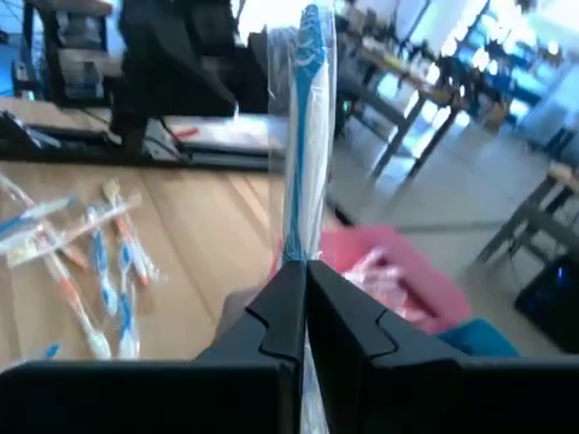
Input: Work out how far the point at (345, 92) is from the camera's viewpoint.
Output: 11.1 feet
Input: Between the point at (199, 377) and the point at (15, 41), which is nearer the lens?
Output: The point at (199, 377)
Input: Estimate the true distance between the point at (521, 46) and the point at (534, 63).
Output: 0.9 feet
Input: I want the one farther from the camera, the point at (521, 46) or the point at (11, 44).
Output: The point at (521, 46)
